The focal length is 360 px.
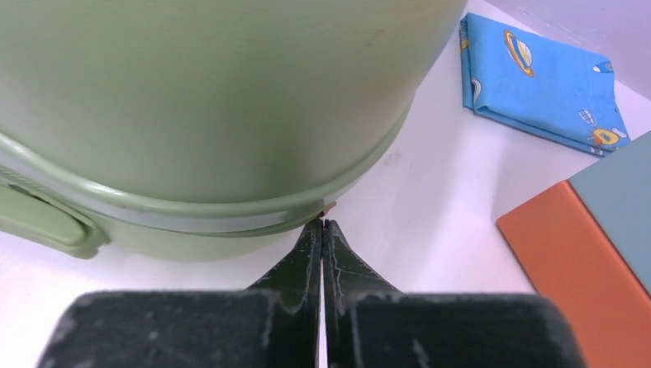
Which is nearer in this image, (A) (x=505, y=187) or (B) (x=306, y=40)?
(B) (x=306, y=40)

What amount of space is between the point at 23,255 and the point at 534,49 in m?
0.489

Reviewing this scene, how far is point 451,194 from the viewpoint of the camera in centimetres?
29.8

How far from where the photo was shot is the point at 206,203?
0.103 meters

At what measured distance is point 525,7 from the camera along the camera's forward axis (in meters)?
0.458

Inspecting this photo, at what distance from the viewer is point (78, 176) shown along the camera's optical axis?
9.1 cm

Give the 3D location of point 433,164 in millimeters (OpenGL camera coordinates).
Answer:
(93, 17, -308)

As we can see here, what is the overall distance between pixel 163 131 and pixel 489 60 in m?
0.366

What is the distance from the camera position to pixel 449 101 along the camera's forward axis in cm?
35.0

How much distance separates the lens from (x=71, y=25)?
0.063m

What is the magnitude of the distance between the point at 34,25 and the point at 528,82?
0.407m

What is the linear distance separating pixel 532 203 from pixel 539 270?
0.052 metres

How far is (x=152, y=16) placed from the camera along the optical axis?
0.208 feet

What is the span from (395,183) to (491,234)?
0.292 ft

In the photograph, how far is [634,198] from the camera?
19.7cm

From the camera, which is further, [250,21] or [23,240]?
[23,240]

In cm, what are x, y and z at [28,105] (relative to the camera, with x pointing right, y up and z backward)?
(-6.2, 1.7, -7.5)

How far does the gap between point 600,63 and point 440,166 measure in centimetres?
26.3

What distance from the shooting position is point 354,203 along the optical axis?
273 mm

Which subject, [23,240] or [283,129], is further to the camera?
[23,240]

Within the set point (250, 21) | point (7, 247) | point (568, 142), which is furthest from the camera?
point (568, 142)

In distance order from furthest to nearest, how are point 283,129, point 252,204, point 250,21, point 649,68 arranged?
point 649,68, point 252,204, point 283,129, point 250,21

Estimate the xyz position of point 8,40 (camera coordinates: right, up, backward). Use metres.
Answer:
(-0.057, 0.026, -0.065)
